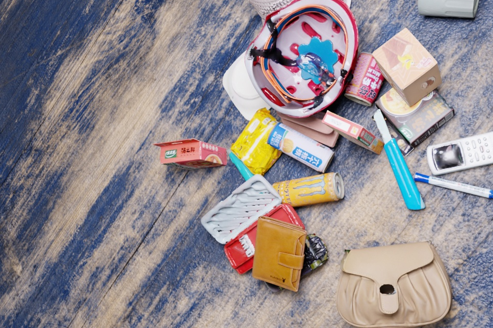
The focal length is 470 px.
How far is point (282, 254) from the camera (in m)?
0.91
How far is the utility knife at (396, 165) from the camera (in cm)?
90.2
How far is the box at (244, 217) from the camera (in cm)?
97.8
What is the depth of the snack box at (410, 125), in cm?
91.4
